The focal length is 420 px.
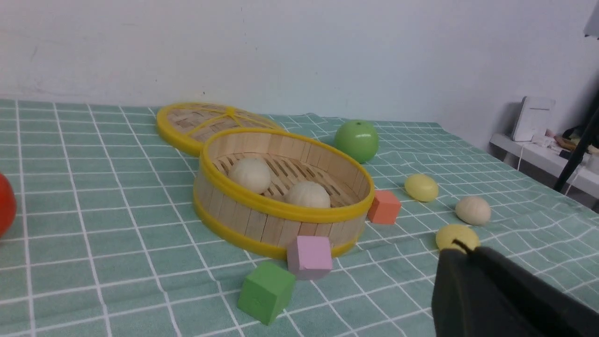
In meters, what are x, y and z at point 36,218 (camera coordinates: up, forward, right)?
(-0.041, 0.390, -0.243)

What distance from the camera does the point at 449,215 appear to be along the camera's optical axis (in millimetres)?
650

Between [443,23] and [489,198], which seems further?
[443,23]

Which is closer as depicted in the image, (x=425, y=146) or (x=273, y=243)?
(x=273, y=243)

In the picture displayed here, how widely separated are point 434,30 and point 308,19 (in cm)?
35.6

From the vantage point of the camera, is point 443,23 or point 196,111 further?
point 443,23

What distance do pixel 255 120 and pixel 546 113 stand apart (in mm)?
1133

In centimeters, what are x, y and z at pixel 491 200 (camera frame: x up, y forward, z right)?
(-4.7, 76.0, 34.0)

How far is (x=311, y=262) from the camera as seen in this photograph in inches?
15.91

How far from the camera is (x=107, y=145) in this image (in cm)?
55.3

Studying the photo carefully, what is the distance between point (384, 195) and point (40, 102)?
1.679ft

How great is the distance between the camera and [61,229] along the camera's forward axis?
1.269ft

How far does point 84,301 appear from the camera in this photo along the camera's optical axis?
12.74 inches

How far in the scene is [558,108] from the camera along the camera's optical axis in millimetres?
1510

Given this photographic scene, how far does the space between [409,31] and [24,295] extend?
2.925ft

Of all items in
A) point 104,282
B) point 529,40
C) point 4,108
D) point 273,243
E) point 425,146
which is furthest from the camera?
point 529,40

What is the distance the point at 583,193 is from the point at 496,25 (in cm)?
52.0

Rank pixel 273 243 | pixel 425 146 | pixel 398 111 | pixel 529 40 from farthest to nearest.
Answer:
1. pixel 529 40
2. pixel 398 111
3. pixel 425 146
4. pixel 273 243

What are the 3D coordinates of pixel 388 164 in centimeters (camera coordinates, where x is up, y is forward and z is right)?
(1.7, 78.3, 16.1)

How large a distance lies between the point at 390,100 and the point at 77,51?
2.281 ft

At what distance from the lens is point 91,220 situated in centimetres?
41.0

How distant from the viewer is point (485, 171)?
2.981 ft

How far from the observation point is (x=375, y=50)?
94.0cm
